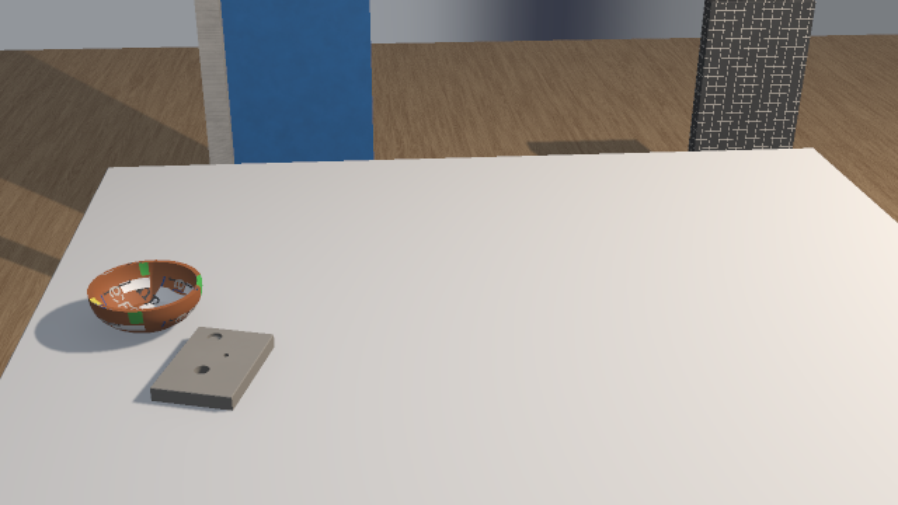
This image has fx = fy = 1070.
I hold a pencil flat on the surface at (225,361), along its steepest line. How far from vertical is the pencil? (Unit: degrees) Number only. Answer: 89
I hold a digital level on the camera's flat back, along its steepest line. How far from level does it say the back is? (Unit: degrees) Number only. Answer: 64
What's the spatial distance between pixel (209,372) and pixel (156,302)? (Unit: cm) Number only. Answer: 15.3
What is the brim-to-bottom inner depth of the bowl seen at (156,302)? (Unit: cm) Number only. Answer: 3.3
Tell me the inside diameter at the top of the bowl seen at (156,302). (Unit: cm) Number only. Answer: 9.3
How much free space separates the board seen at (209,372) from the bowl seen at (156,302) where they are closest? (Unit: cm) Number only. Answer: 1.6
